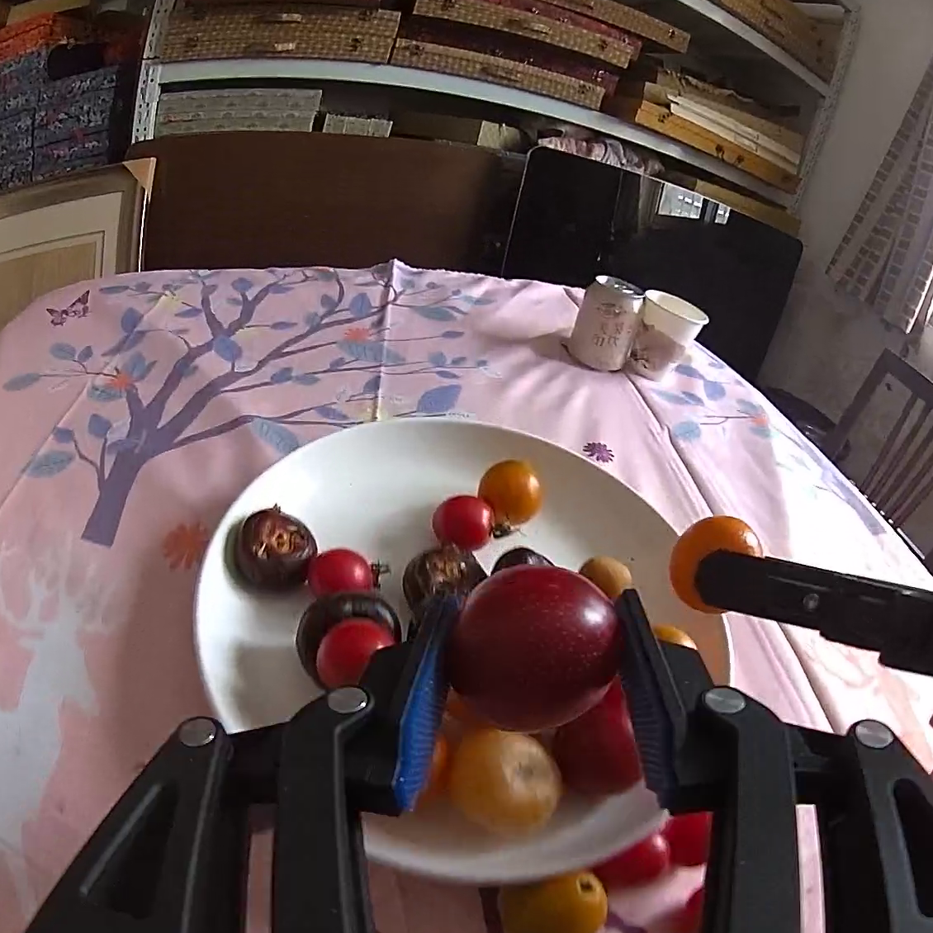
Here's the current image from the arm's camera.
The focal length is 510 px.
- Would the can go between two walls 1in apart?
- No.
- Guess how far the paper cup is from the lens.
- The camera is 19.7in from the paper cup.
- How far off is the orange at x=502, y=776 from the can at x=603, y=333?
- I get 17.3in.
